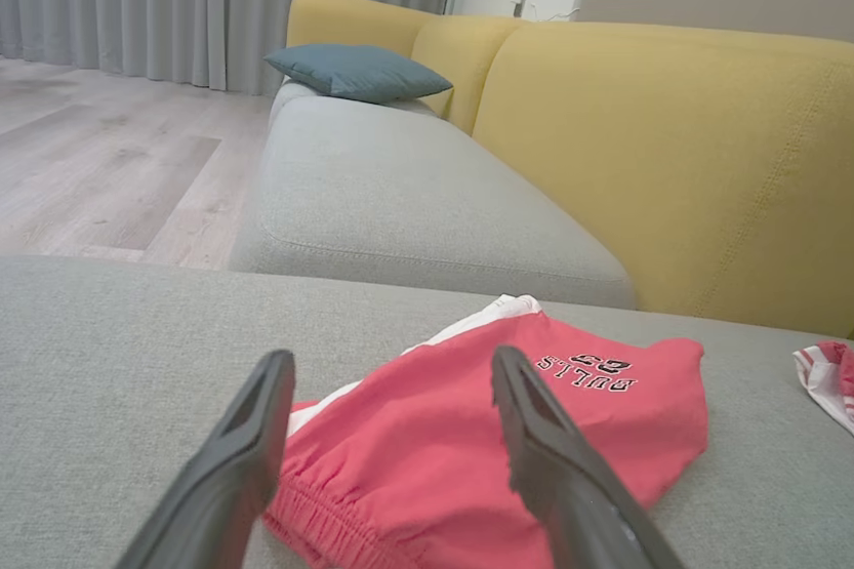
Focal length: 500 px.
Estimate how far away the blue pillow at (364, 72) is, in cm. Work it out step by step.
Real size ≈ 65.0 cm
Endpoints: (266, 56), (450, 87)
Size in pixels = √((450 − 266)² + (87 − 56)²) = 187 px
Distance from the camera = focal length × real size ÷ size in pixels = 500 × 65.0 ÷ 187 = 173.8 cm
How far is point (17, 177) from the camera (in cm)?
145.3
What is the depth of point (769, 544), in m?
0.253
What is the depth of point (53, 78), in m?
2.771
